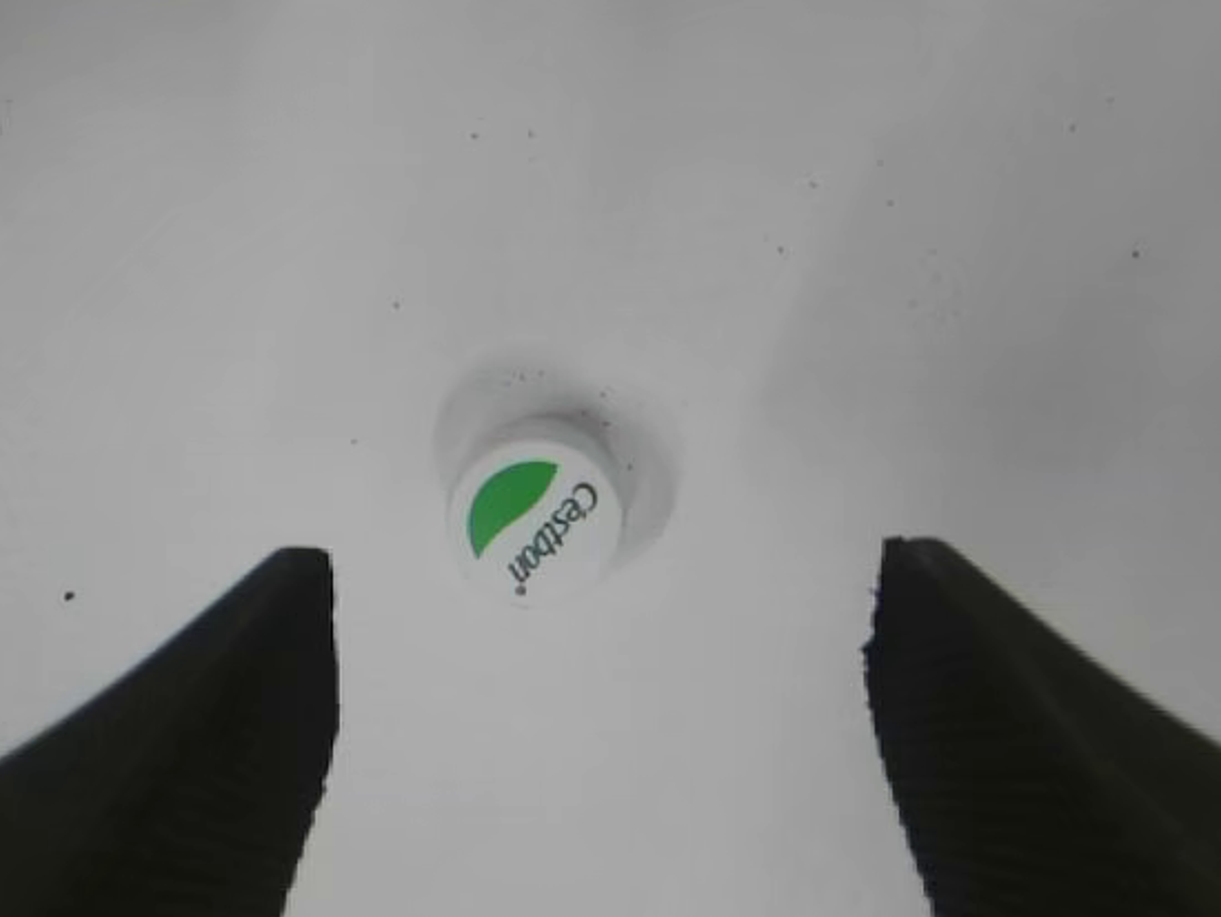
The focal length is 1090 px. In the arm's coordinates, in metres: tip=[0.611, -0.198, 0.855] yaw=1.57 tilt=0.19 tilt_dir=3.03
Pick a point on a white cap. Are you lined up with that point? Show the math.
White cap: at (536, 505)
Going straight down, the gripper lands at: (596, 455)
Offset right in the picture ≈ -0.010 m
Offset up in the picture ≈ -0.008 m
Picture right, in the arm's axes = (cos(yaw), sin(yaw)) = (cos(1.57), sin(1.57)) = (0.001, 1.000)
Picture up, in the arm's axes = (-sin(yaw), cos(yaw)) = (-1.000, 0.001)
Move = offset right * picture right + offset up * picture up = -0.010 * (0.001, 1.000) + (-0.008) * (-1.000, 0.001) = (0.008, -0.010) m
Target = tip + move = (0.611, -0.198) + (0.008, -0.010) = (0.619, -0.208) m
Length of the move = sqrt(0.008^2 + (-0.010)^2) = 0.013 m
Lined up (within 0.02 m)? 0.013 < 0.02, so yes
